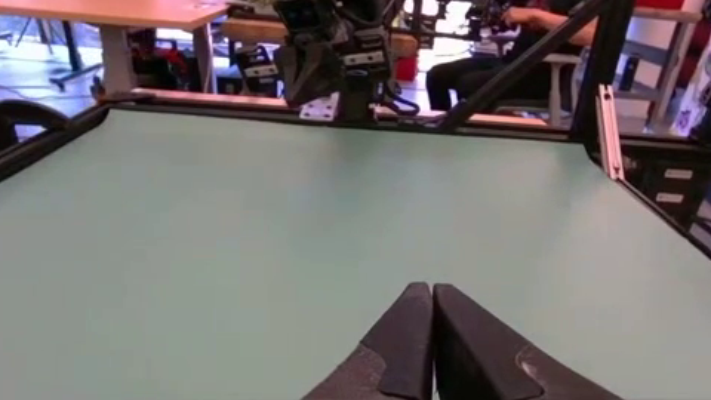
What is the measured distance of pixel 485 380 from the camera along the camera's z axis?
0.210 ft

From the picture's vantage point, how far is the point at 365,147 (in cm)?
70.6

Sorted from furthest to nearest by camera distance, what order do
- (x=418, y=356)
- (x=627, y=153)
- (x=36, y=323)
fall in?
(x=627, y=153)
(x=36, y=323)
(x=418, y=356)

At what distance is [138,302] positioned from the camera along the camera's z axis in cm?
37.2

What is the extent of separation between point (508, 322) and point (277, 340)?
0.178m

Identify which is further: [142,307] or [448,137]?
[448,137]

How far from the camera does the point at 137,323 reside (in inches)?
13.84

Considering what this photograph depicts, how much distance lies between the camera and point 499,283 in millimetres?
413

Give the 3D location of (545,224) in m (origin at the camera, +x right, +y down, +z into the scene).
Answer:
(0.212, 0.027, 0.520)

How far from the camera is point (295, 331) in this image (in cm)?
35.2

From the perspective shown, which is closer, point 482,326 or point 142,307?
point 482,326

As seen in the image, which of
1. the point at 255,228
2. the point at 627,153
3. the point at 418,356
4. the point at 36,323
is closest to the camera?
the point at 418,356

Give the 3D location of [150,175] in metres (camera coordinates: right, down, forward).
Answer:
(-0.240, -0.028, 0.580)

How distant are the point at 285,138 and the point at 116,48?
149.5 cm

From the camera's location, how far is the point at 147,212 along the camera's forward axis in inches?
19.61

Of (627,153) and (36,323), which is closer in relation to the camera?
(36,323)

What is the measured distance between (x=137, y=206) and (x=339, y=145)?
0.970 feet

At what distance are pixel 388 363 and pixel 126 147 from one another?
2.207 ft

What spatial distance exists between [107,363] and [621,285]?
41.7 centimetres

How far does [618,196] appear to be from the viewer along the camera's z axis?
59.8cm

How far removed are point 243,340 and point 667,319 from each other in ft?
1.113

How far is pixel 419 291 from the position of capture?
10.0cm

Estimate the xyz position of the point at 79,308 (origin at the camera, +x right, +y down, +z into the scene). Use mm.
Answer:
(-204, 81, 362)
